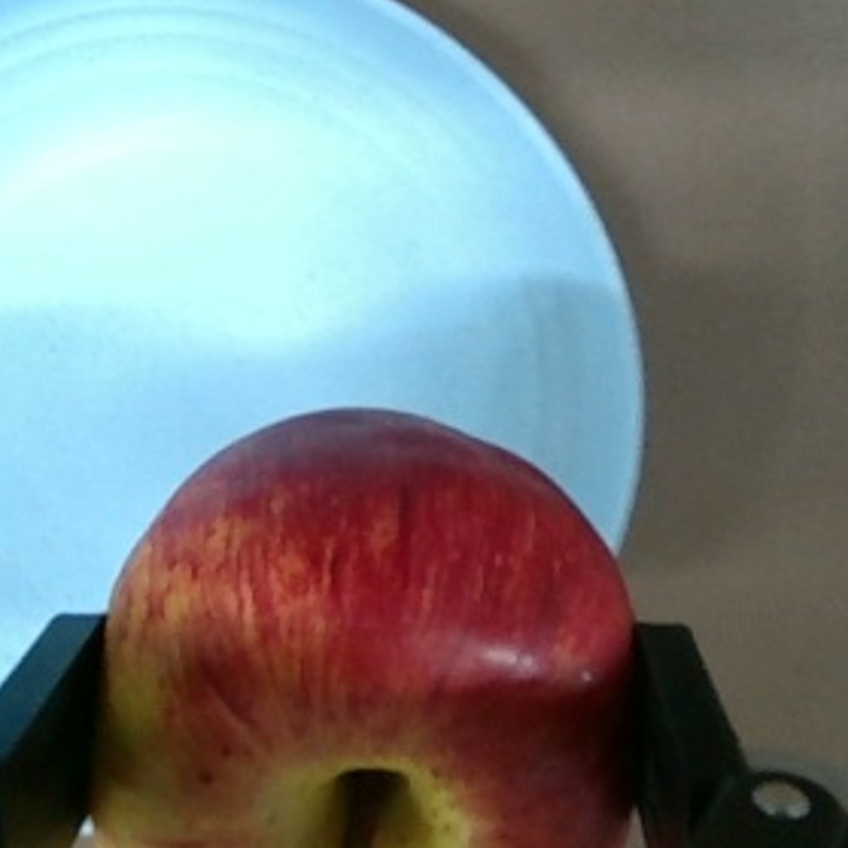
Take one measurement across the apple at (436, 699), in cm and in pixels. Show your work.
Actual size ≈ 6.0 cm
Opposite edges: (103, 693), (629, 703)
Size in the image = √((629 − 103)² + (703 − 693)²) = 526 px
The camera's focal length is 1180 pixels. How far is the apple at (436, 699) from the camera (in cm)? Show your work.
Distance from the camera = focal length × actual size / size in the image = 1180 × 6.0 / 526 = 13.5 cm
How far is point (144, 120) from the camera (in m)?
0.247
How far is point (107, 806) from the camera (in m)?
0.132
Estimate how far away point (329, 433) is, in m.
0.148
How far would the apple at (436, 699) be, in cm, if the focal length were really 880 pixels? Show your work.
Distance from the camera = focal length × actual size / size in the image = 880 × 6.0 / 526 = 10.0 cm
